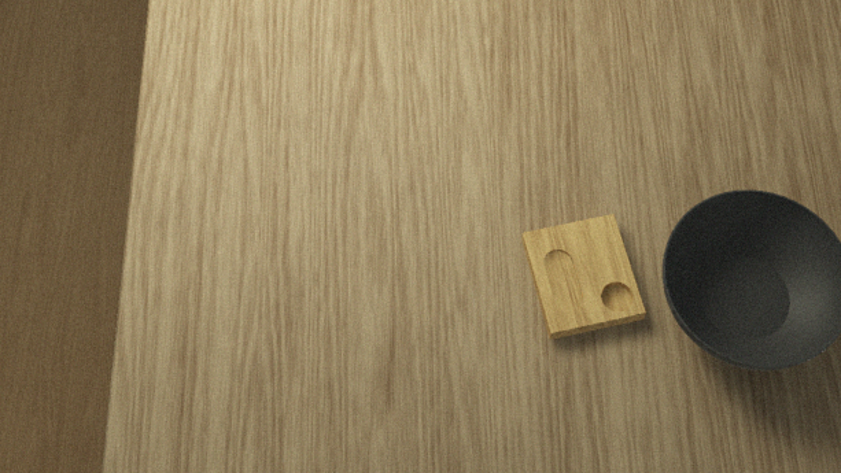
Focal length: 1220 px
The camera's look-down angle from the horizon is 66 degrees.
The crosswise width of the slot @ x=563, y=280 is 2 cm.
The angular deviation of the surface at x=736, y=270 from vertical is 90 degrees.
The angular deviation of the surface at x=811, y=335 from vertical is 46 degrees.
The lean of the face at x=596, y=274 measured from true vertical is 90 degrees.
